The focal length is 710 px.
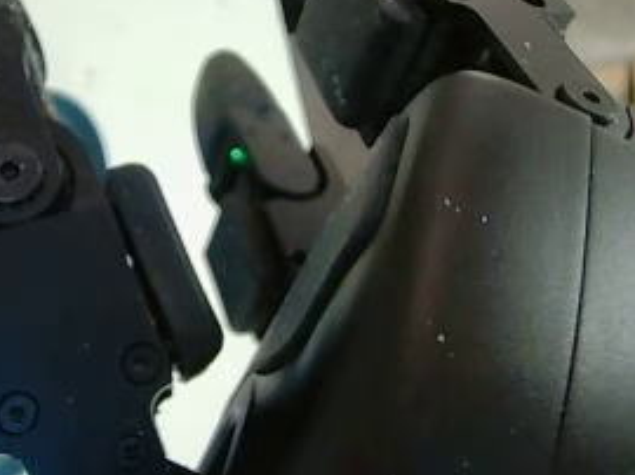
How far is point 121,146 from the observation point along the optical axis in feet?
1.16

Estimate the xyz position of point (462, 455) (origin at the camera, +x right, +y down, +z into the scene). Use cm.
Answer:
(1.2, 1.8, 5.9)

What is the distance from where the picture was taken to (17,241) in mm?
70

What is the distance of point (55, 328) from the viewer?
0.227 ft

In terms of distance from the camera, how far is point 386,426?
0.06 metres

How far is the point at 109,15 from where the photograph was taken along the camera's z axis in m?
0.35

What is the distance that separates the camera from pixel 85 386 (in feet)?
0.23

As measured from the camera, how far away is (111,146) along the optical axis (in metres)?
0.35

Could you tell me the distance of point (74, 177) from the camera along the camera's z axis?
0.07 metres

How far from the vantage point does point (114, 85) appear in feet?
1.16
